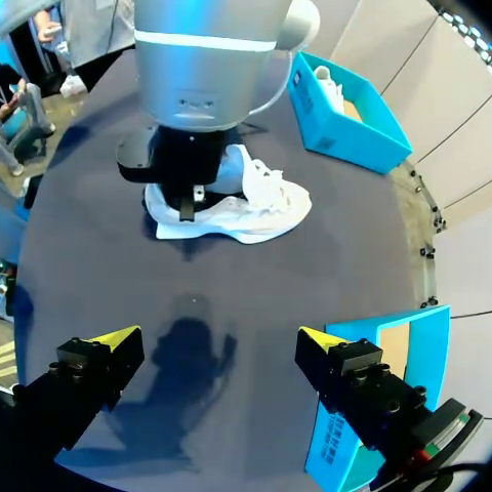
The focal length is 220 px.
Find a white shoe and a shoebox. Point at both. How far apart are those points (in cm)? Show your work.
White shoe: pixel (278, 204), depth: about 32.5 cm
Shoebox: pixel (366, 137), depth: about 37.4 cm
Gap in the image plane: about 32.4 cm
Depth gap = 37.4 - 32.5 = 4.9 cm
Straight-line distance = sqrt(gap in the image plane^2 + depth gap^2) = sqrt(32.4^2 + 4.9^2) = 32.8 cm
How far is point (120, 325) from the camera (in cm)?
32.2
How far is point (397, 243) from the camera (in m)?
0.435
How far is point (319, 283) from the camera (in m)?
0.381
